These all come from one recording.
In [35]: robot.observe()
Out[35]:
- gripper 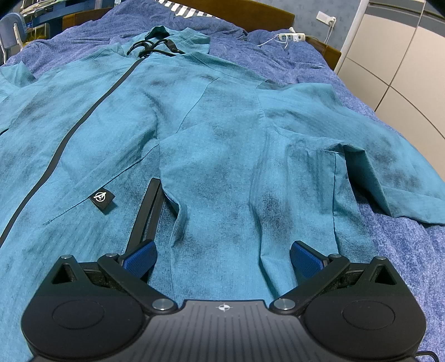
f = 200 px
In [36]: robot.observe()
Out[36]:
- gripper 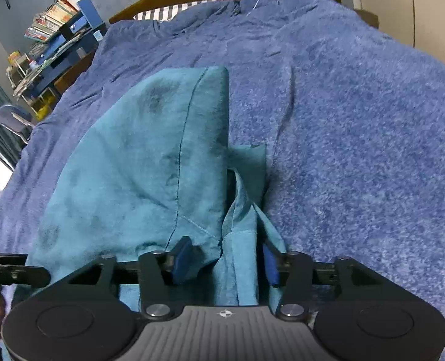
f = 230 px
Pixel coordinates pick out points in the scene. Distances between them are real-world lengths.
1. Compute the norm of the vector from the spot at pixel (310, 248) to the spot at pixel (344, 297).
5.4 inches.
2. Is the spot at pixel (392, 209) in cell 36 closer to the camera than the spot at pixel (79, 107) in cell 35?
Yep.
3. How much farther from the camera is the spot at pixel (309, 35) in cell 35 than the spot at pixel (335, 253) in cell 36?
46.8 inches.
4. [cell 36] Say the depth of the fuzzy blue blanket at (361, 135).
9.3 inches.
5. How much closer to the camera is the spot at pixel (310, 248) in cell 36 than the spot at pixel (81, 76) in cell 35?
5.4 inches.
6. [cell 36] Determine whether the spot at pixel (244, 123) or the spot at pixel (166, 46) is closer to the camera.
The spot at pixel (244, 123).
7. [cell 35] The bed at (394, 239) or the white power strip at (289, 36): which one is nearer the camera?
The bed.
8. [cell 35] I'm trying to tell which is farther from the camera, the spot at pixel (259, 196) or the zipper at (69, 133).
The zipper at (69, 133).
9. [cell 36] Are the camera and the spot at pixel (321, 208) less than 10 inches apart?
Yep.
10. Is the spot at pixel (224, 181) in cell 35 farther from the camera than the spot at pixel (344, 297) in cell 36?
Yep.
